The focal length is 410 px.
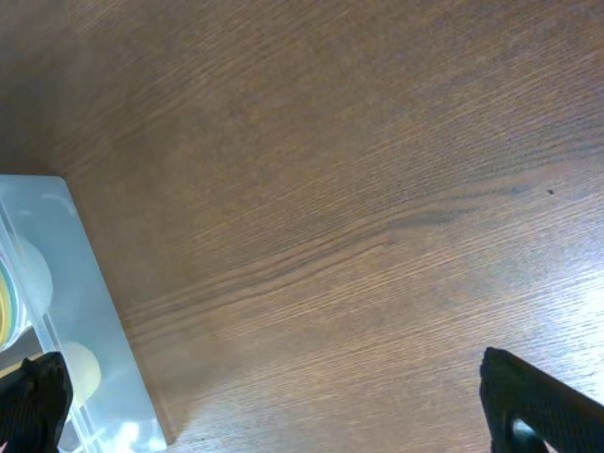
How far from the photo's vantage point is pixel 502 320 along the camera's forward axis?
1.027 ft

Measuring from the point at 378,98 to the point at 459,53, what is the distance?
60mm

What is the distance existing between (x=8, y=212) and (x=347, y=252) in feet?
0.853

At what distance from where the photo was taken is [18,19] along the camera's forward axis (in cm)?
35.0

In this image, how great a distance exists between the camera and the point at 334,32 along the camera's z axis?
30.1 cm

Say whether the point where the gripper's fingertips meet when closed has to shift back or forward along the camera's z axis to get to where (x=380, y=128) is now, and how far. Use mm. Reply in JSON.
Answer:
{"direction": "forward", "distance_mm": 212}

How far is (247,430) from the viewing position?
373 mm

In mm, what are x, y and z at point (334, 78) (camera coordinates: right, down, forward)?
(23, -110, 307)

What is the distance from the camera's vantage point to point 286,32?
307mm

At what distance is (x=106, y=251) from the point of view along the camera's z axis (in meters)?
0.371

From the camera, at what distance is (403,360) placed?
333mm

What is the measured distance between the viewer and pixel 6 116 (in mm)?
369

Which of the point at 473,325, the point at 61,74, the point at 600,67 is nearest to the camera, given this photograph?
the point at 600,67

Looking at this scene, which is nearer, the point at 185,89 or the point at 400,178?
the point at 400,178

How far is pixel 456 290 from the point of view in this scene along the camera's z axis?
31.6cm

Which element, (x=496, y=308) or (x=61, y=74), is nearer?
(x=496, y=308)

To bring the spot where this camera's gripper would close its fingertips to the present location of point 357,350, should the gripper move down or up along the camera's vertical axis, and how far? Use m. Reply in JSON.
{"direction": "down", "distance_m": 0.067}

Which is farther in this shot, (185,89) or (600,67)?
(185,89)

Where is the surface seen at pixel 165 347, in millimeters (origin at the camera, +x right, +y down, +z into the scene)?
(-129, 115, 376)

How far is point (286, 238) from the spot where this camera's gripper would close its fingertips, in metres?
0.241

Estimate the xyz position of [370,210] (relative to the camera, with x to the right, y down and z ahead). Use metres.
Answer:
(0.052, -0.012, 0.318)

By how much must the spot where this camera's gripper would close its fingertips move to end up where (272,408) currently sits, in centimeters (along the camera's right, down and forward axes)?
(-1.8, 12.8, 26.9)

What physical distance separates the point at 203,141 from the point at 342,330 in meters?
0.194

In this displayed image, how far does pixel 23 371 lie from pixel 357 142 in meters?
0.270

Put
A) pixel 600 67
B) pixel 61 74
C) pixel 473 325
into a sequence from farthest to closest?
pixel 61 74, pixel 473 325, pixel 600 67

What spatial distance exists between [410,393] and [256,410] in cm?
13.7

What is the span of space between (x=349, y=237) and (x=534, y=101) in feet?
0.508
